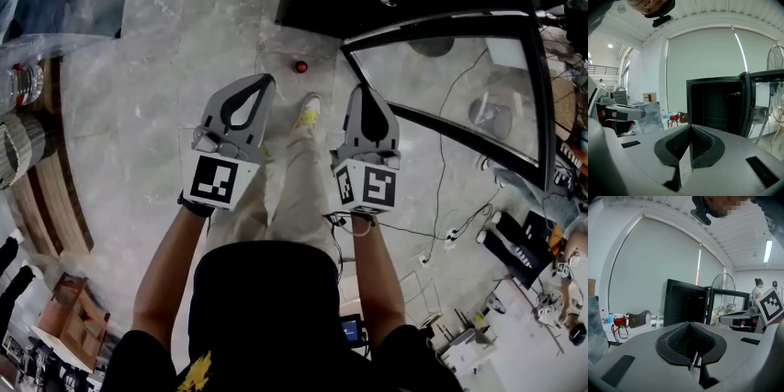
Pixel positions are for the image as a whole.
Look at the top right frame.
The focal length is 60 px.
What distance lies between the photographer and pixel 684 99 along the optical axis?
4.266 feet

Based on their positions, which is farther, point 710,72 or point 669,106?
point 669,106

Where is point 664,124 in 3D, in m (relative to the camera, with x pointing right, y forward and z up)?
(-0.548, 1.345, -0.669)

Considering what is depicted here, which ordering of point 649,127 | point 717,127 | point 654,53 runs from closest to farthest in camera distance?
1. point 717,127
2. point 649,127
3. point 654,53

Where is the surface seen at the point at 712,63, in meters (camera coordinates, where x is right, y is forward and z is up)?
(0.512, 0.949, 0.681)

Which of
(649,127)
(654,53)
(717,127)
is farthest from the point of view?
(654,53)

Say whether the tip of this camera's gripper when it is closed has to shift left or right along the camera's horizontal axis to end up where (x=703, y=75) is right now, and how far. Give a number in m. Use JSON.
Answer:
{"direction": "right", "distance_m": 0.333}

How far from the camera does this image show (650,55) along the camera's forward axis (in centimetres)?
133.1

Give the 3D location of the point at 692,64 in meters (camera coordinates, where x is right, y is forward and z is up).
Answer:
(0.123, 1.123, 0.715)

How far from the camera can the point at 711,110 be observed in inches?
23.57

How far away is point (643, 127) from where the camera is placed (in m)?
0.878

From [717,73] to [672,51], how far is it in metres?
1.271

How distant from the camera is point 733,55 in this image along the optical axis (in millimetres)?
749

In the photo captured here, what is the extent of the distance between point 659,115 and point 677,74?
1.031 metres

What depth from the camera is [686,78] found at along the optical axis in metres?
1.223

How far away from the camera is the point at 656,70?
4.084 ft

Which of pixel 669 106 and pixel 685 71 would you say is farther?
pixel 669 106

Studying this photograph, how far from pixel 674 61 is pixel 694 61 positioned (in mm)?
527

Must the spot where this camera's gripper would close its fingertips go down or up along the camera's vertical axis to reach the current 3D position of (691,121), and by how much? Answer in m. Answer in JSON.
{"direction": "down", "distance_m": 0.127}

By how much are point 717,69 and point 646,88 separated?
5.829 feet

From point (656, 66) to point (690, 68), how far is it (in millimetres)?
807

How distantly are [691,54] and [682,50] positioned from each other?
29.3cm

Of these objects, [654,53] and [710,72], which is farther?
[654,53]

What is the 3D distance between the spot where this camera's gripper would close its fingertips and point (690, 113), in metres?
0.315

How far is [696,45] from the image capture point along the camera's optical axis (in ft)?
3.332

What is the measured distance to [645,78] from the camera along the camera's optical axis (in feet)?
4.739

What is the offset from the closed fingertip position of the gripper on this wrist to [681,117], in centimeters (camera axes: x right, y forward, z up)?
(-9.2, 105.3, -36.2)
